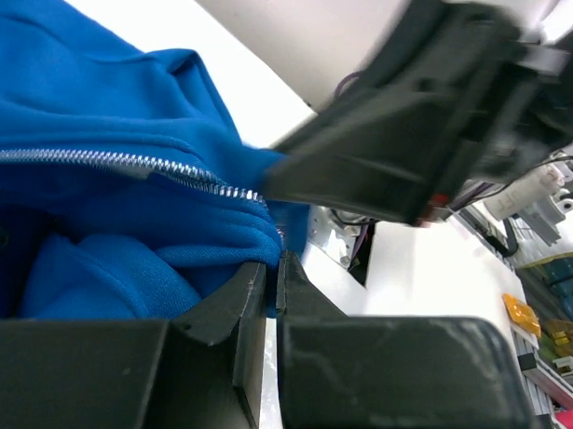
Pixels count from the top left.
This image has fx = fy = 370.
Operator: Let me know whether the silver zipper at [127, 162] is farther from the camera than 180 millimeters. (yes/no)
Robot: No.
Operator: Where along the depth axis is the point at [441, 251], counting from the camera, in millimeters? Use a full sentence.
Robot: Relative to the camera, the point at [441, 251] sits at a depth of 711 millimeters.
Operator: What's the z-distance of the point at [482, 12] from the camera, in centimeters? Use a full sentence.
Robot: The distance between the lens and the point at [482, 12] is 15.4 centimeters.
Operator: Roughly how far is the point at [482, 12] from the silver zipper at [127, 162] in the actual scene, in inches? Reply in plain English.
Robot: Straight-line distance, the point at [482, 12] to the silver zipper at [127, 162]: 6.2 inches.
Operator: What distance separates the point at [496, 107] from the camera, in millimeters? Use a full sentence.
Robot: The depth of the point at [496, 107] is 168 millimeters.
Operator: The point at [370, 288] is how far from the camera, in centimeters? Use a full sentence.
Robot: The camera is separated from the point at [370, 288] by 50.2 centimeters.
